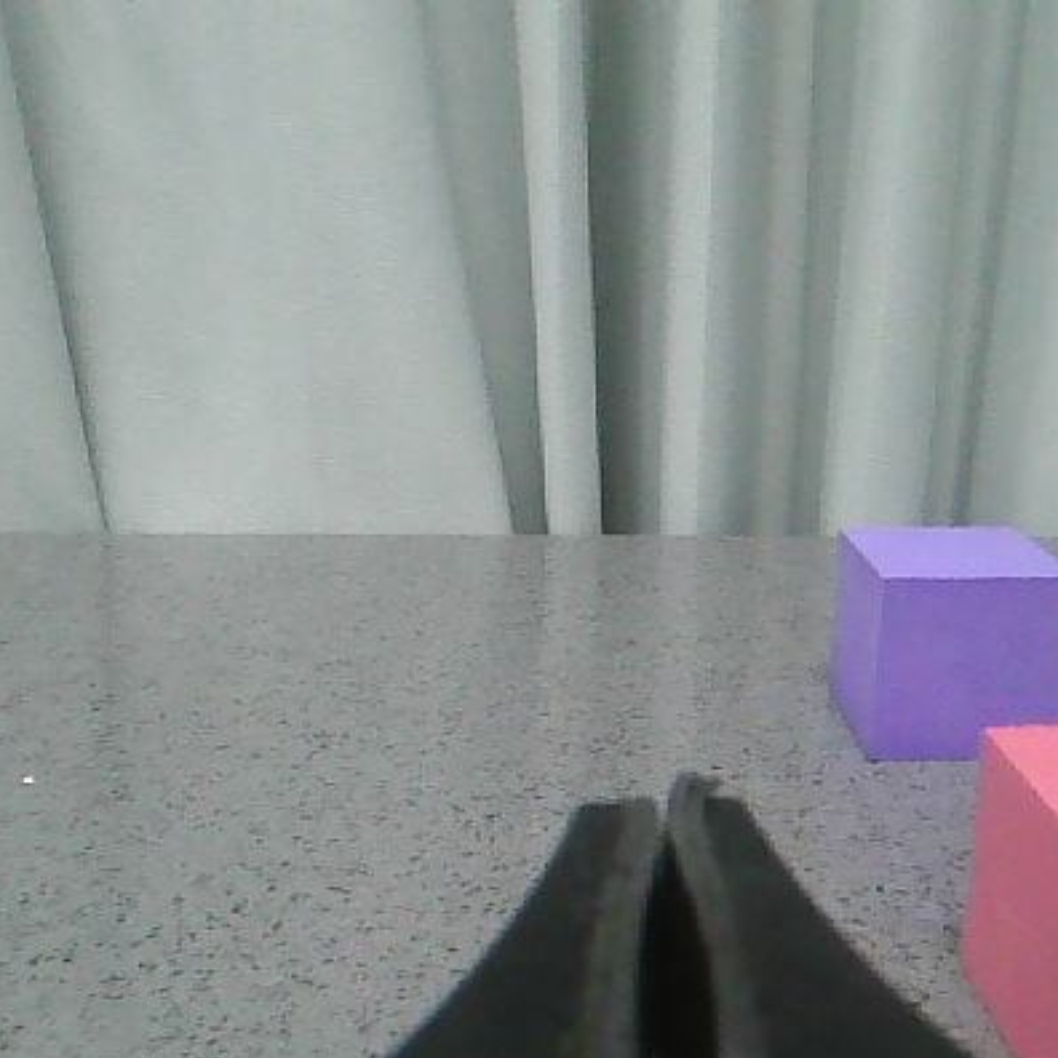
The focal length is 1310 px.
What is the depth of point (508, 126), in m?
0.62
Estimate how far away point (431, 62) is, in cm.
60.5
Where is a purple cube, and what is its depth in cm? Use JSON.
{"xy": [955, 626], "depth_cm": 39.6}
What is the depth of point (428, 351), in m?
0.63
